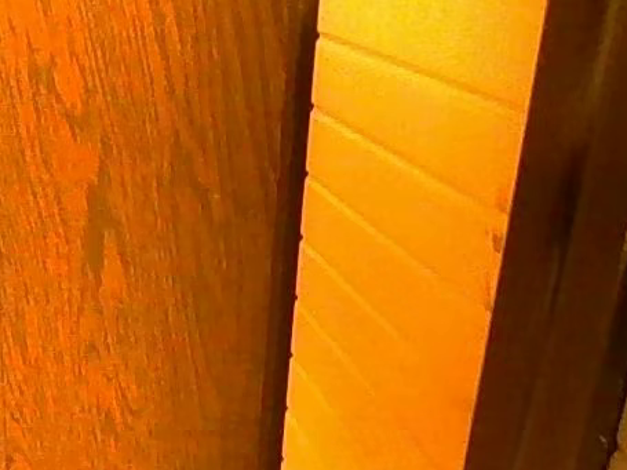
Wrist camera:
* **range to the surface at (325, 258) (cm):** 27.7
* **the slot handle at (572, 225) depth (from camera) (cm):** 14.3
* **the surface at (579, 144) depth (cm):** 14.1
